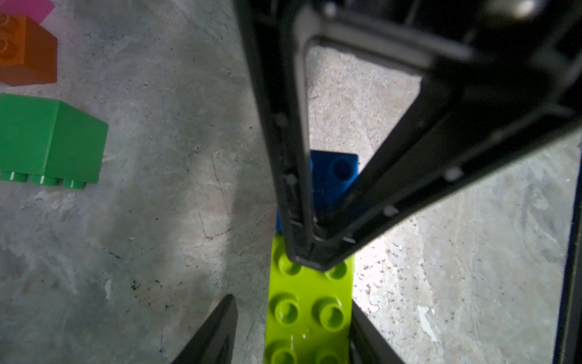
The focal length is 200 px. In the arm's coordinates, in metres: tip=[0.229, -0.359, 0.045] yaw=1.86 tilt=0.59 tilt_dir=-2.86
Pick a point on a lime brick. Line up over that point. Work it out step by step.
Lime brick: at (306, 318)
Where the gripper would land: (287, 301)
Gap right in the picture: about 0.007 m
Gap up in the picture: about 0.002 m
Picture right, in the arm's axes = (cos(yaw), sin(yaw)) = (cos(1.86), sin(1.86)) = (-0.285, 0.958)
Picture up, in the arm's axes = (-sin(yaw), cos(yaw)) = (-0.958, -0.285)
Move = gap right * picture right + gap up * picture up = 0.007 * (-0.285, 0.958) + 0.002 * (-0.958, -0.285) = (-0.004, 0.006) m
New position = tip + move = (0.229, -0.359) + (-0.004, 0.006) = (0.225, -0.353) m
Distance to move = sqrt((-0.004)^2 + 0.006^2) = 0.007 m
Lined up before the move (within 0.02 m)? 0.007 < 0.02, so yes
